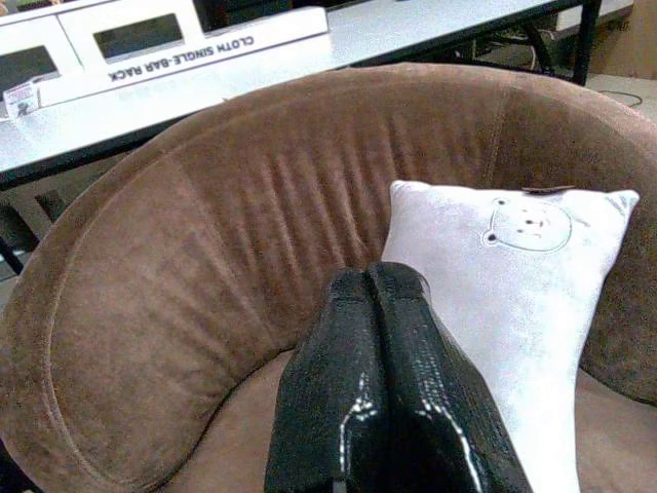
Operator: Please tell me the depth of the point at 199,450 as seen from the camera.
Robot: 22.5 in
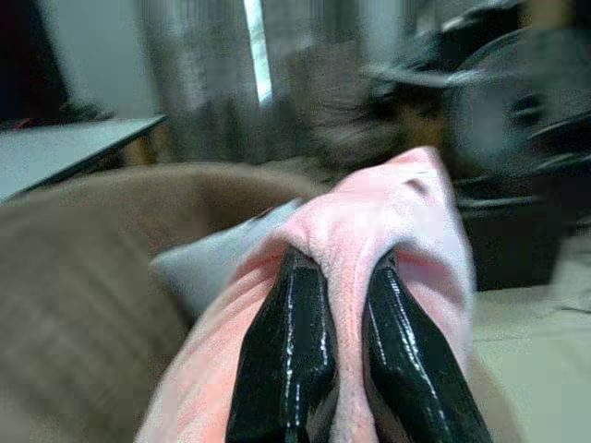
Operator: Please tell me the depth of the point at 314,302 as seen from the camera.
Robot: 2.7 in
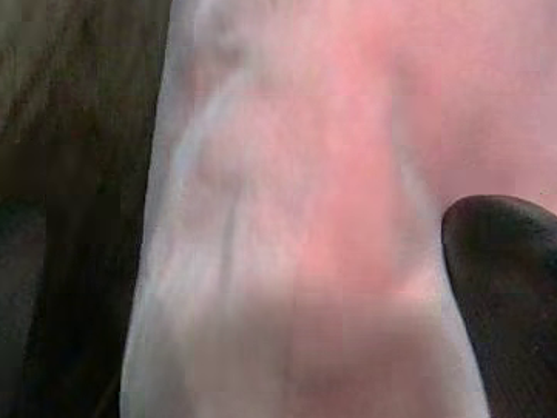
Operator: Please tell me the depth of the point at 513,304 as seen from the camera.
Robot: 3.5 in
